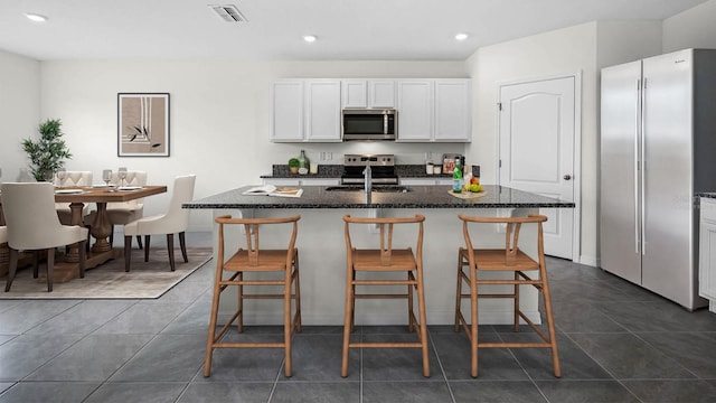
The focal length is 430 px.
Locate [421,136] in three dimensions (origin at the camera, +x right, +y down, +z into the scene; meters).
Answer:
(0.86, -0.89, 5.82)

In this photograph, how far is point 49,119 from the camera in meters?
6.20

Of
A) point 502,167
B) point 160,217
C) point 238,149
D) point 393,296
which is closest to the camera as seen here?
point 393,296

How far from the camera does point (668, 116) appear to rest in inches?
128

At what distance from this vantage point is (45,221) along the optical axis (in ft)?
11.6

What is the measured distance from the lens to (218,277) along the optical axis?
225 centimetres

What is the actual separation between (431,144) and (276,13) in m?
2.88

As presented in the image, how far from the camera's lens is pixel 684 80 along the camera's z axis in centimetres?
312

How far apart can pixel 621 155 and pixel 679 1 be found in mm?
1487

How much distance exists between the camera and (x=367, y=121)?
576 cm

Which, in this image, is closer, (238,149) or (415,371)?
(415,371)

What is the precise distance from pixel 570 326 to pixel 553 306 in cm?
41

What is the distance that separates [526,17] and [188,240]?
4.85 meters

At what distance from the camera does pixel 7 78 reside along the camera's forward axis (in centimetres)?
569

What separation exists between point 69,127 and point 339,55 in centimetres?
405

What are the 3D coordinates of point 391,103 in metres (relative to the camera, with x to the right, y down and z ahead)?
(0.45, -1.32, 5.79)

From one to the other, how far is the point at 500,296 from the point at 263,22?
3.56 metres

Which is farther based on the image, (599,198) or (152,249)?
(152,249)

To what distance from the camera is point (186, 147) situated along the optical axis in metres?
6.21

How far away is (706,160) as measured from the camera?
309 cm

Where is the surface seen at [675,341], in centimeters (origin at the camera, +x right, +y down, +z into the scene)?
(189, 84, 255)

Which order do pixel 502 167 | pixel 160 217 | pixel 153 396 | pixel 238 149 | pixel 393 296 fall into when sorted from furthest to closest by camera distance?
pixel 238 149 → pixel 502 167 → pixel 160 217 → pixel 393 296 → pixel 153 396

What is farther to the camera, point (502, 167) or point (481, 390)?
point (502, 167)
